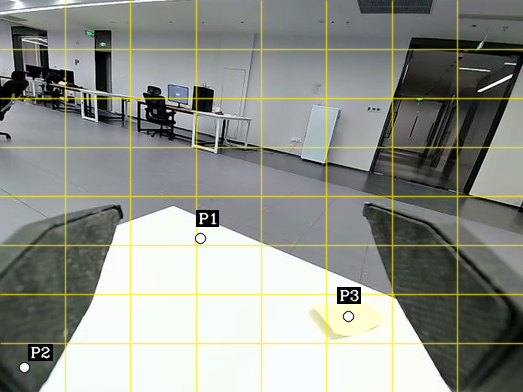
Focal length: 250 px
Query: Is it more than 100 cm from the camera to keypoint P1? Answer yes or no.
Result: No
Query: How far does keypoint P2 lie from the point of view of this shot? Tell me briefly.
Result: Around 4.9 cm.
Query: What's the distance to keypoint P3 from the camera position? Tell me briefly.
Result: It's roughly 33.2 cm from the lens.
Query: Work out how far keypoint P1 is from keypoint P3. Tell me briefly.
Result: Just about 26.8 cm.
